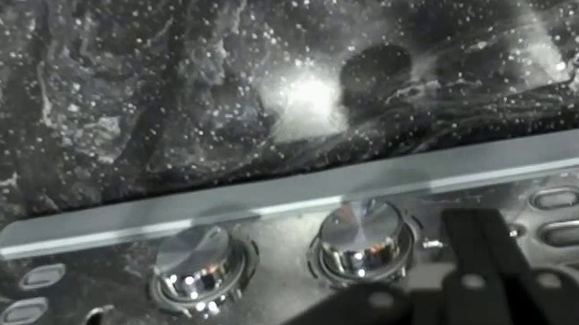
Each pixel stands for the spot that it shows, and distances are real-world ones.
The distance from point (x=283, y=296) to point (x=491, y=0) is 4.7 inches.
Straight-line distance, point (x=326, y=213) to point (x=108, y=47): 3.9 inches.
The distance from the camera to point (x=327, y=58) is 9.4 inches.
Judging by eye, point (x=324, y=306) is 4.6 inches from the camera.
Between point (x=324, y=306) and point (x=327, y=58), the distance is 5.4 inches.
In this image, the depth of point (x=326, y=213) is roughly 9.4 inches.
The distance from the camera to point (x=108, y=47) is 9.6 inches.
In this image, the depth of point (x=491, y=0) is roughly 8.6 inches.
